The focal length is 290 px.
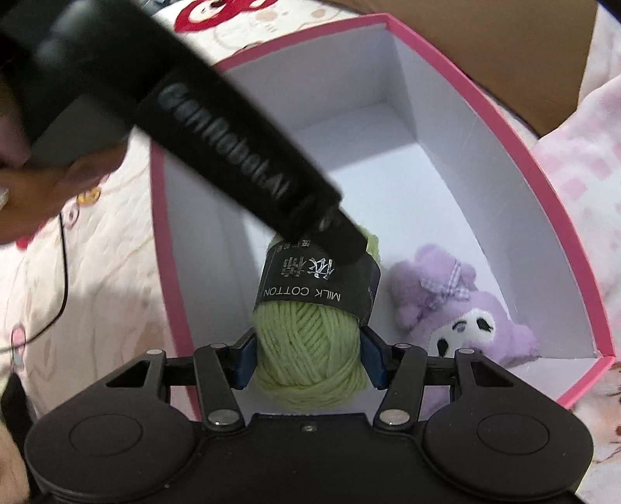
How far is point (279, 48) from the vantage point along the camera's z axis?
180 millimetres

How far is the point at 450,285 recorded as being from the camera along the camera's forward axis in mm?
188

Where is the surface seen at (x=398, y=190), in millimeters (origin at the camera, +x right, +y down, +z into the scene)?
(81, -70, 247)

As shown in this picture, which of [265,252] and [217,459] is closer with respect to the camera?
[217,459]

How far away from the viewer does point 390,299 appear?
0.224 m

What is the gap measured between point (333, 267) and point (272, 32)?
18.18 inches

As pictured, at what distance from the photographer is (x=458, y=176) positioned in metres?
0.220

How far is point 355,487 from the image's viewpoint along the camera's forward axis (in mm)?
38

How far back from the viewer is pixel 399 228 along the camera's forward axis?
23.8 centimetres

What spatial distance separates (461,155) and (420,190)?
2.13 inches

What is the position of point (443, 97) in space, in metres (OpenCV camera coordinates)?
(0.105, -0.133, 0.179)

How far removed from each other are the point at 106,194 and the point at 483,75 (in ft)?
1.602

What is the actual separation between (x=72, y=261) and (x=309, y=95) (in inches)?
13.77

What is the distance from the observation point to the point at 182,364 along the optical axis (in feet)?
0.284

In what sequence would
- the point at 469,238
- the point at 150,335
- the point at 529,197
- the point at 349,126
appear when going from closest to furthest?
the point at 529,197 < the point at 469,238 < the point at 150,335 < the point at 349,126

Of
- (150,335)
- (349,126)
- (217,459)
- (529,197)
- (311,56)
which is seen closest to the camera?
(217,459)

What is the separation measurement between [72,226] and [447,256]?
1.485 feet

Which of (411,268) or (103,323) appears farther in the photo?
(103,323)

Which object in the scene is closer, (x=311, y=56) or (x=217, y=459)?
(x=217, y=459)

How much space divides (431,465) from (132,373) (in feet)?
0.273

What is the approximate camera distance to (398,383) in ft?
0.234

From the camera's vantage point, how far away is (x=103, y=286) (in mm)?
267

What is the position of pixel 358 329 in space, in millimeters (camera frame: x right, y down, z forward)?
(22, 27, 124)
